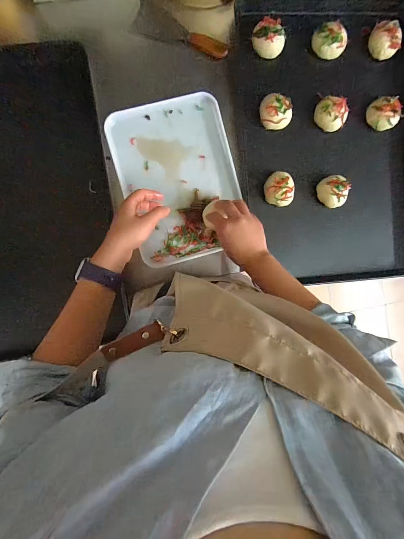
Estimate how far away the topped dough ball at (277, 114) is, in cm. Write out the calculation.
Endpoints: (275, 93), (275, 131)
Real size ≈ 8.0 cm
Apparent size = 131 - 93 = 38 px
Focal length ≈ 280 px
Distance from the camera = focal length · real size / apparent size = 280 · 8.0 / 38 = 58.9 cm
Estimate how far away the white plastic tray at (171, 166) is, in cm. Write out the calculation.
Endpoints: (156, 102), (197, 258)
Real size ≈ 34.1 cm
Apparent size = √((197 - 156)² + (258 - 102)²) = 161 px
Distance from the camera = focal length · real size / apparent size = 280 · 34.1 / 161 = 59.3 cm
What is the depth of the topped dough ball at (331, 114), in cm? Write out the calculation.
Endpoints: (331, 95), (331, 133)
Real size ≈ 8.1 cm
Apparent size = 133 - 95 = 38 px
Distance from the camera = focal length · real size / apparent size = 280 · 8.1 / 38 = 59.7 cm
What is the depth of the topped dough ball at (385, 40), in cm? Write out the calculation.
Endpoints: (385, 20), (385, 60)
Real size ≈ 8.6 cm
Apparent size = 60 - 20 = 40 px
Distance from the camera = focal length · real size / apparent size = 280 · 8.6 / 40 = 60.2 cm
